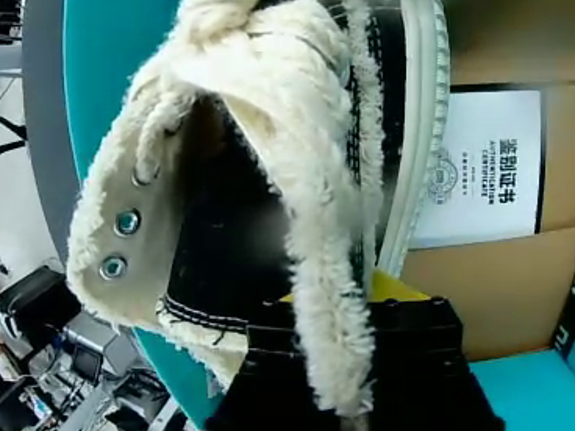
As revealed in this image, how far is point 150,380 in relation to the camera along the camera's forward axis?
1.72 meters

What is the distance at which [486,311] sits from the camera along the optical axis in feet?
0.76

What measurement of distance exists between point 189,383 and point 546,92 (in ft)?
0.92

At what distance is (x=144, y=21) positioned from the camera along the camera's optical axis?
11.8 centimetres

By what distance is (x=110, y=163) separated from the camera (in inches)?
3.14

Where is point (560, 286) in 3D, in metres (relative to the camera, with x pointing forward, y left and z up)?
(0.203, -0.220, -0.074)

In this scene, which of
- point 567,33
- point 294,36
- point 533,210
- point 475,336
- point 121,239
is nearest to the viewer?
point 294,36

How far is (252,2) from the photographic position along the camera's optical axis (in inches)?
2.79

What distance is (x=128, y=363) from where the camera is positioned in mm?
1607

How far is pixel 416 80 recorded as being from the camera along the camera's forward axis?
8.1 centimetres

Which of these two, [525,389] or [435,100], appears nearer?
[435,100]

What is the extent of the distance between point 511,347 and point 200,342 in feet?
0.93

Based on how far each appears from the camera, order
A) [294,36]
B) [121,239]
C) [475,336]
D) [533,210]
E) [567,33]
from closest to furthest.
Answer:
[294,36] < [121,239] < [567,33] < [533,210] < [475,336]

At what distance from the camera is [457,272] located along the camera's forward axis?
22.8 centimetres

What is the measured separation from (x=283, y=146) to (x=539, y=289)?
0.26 metres

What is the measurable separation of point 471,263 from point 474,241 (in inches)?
0.71

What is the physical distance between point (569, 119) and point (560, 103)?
0.047 feet

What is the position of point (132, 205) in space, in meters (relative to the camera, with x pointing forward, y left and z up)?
(0.091, 0.047, 0.001)

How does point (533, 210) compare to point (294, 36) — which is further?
point (533, 210)

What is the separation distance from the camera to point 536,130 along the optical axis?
6.77 inches

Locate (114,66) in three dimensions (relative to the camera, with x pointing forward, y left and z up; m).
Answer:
(0.109, 0.072, 0.054)

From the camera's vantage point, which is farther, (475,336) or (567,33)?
(475,336)
